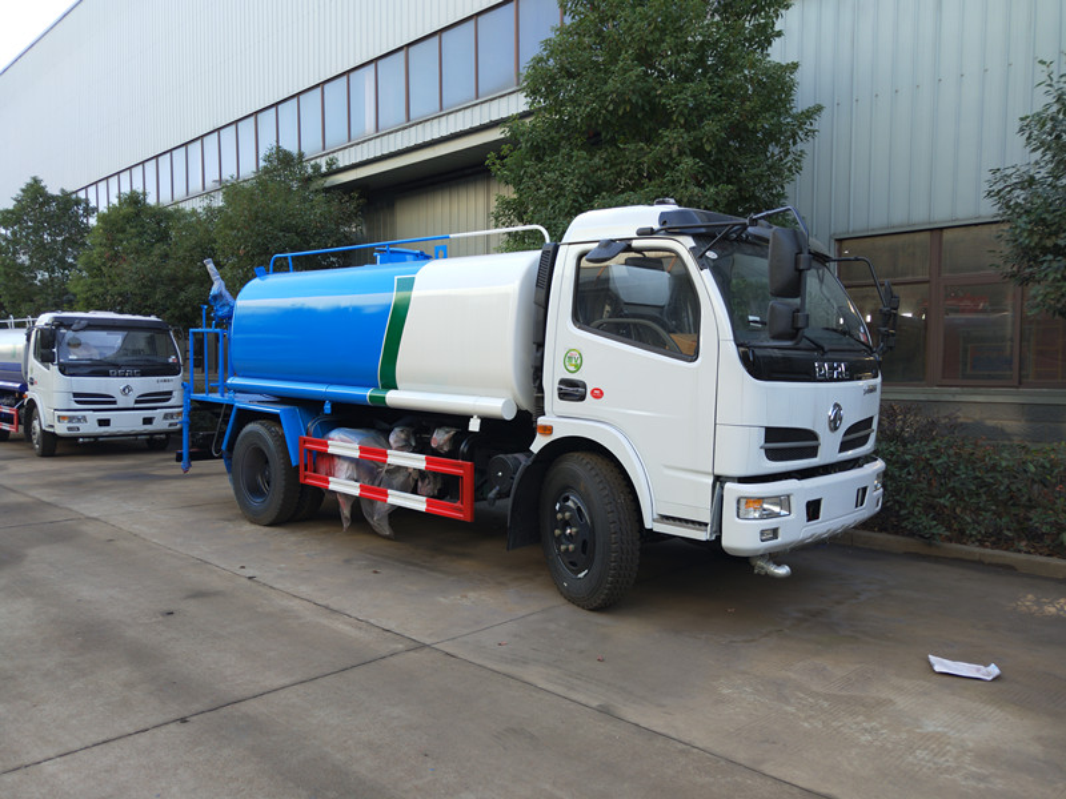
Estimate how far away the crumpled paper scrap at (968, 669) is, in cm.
388.0
